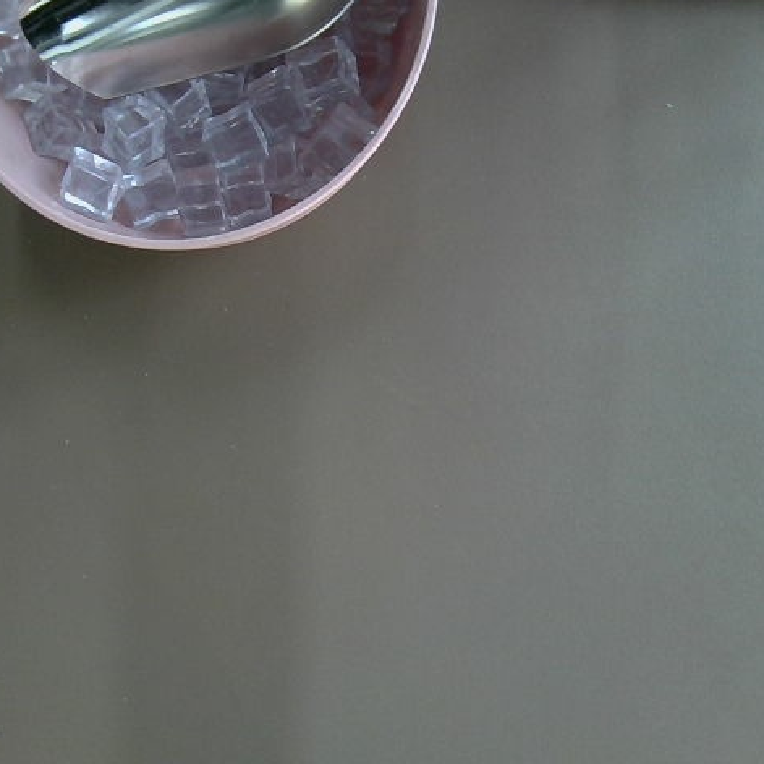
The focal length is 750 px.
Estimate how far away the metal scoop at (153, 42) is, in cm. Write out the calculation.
True size ≈ 12.3 cm
Edges: (29, 42), (306, 42)
Size in the image = 306 − 29 = 277 px
Distance from the camera = focal length × true size / size in the image = 750 × 12.3 / 277 = 33.3 cm
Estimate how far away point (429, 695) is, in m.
0.37
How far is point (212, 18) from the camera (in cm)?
30.6
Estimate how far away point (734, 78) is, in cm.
36.9
